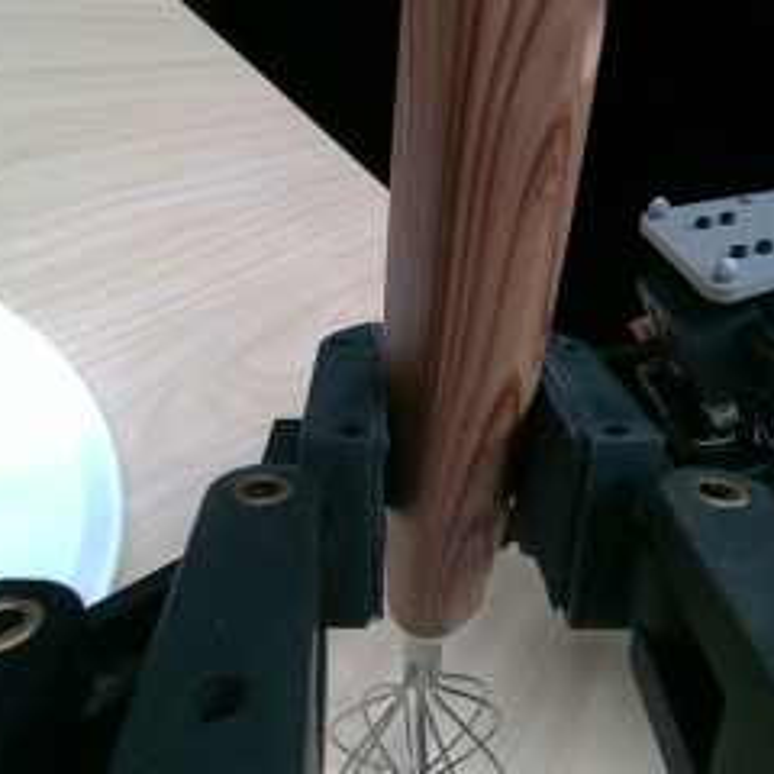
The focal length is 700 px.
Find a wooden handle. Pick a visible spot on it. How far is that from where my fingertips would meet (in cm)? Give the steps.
Where the fingertips would meet: pixel (465, 399), depth ~ 11.2 cm
Wooden handle: pixel (495, 56), depth ~ 6.7 cm
Forward = object depth - fingertip depth = 6.7 - 11.2 = -4.5 cm
Right of the fingertips ~ -0.1 cm
Down from the fingertips ~ -3.4 cm
Distance = sqrt(forward**2 + right**2 + down**2) = sqrt((-4.5)**2 + (-0.1)**2 + (-3.4)**2) = 5.6 cm
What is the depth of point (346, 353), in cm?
10.6
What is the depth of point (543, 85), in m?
0.069
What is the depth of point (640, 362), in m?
0.245
